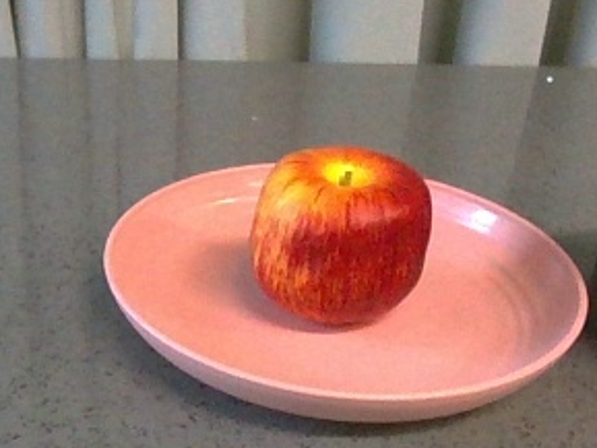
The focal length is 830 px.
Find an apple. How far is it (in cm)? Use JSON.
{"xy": [341, 219], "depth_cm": 30.0}
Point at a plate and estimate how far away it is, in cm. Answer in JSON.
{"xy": [492, 312], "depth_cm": 34.5}
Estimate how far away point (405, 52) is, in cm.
72.4
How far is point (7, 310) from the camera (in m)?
0.354
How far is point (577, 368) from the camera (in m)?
0.324
